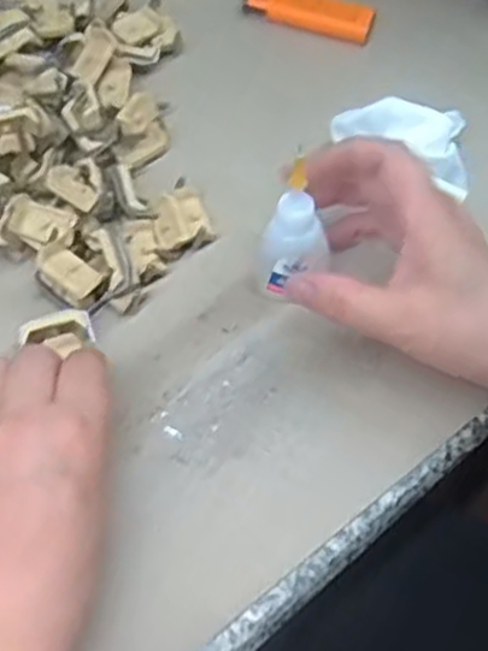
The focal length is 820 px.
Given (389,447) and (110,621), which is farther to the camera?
(389,447)

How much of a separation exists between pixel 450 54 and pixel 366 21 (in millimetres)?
57

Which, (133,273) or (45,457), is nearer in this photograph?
(45,457)

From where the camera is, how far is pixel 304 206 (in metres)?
0.357

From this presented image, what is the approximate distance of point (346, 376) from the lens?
0.394 m

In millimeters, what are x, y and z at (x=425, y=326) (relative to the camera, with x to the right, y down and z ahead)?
(76, 0, 343)

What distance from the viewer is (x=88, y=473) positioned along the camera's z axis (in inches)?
11.98

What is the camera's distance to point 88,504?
303mm

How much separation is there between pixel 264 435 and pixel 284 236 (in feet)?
0.299

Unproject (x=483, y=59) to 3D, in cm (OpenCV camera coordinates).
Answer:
(14.8, -16.4, 49.5)

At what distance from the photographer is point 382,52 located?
50.1 cm

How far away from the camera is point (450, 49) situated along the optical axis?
0.497 m

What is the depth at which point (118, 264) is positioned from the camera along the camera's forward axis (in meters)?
0.390

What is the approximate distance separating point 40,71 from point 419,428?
0.260m

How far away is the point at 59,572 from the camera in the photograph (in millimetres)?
292

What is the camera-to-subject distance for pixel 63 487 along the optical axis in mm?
299

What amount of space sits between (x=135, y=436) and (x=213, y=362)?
2.00 inches

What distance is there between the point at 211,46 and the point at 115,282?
0.612 feet

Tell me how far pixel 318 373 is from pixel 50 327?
128mm

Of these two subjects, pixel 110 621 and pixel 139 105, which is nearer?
pixel 110 621

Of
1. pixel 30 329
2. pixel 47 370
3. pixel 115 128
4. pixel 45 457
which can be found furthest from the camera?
pixel 115 128

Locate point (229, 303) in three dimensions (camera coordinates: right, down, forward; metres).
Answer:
(-0.007, -0.011, 0.405)

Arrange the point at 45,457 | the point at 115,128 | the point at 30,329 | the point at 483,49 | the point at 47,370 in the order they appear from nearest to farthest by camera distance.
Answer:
the point at 45,457 < the point at 47,370 < the point at 30,329 < the point at 115,128 < the point at 483,49
